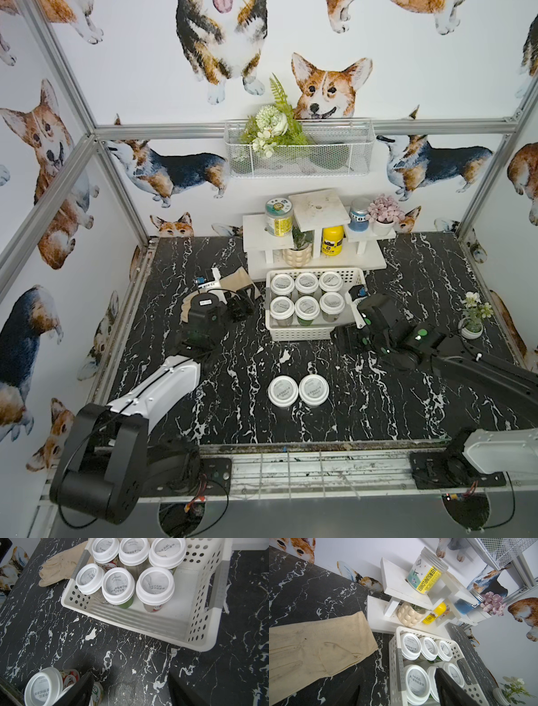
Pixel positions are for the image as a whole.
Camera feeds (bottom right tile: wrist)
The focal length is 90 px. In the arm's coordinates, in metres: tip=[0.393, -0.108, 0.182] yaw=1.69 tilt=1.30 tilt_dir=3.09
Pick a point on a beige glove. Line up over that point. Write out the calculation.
Beige glove: at (312, 651)
Going straight down, the gripper lands at: (360, 697)
Error right in the picture ~ -0.116 m
Error up in the picture ~ 0.061 m
Picture right, in the arm's axes = (cos(yaw), sin(yaw)) = (cos(1.69), sin(1.69)) = (-0.119, 0.993)
Picture up, in the arm's axes = (-sin(yaw), cos(yaw)) = (-0.993, -0.119)
Move = error right * picture right + error up * picture up = -0.116 * (-0.119, 0.993) + 0.061 * (-0.993, -0.119) = (-0.047, -0.122) m
New position = tip + move = (0.393, -0.108) + (-0.047, -0.122) = (0.346, -0.230) m
Length of the move = sqrt((-0.047)**2 + (-0.122)**2) = 0.131 m
Lined up before moving (within 0.02 m)? 0.131 >= 0.02, so no
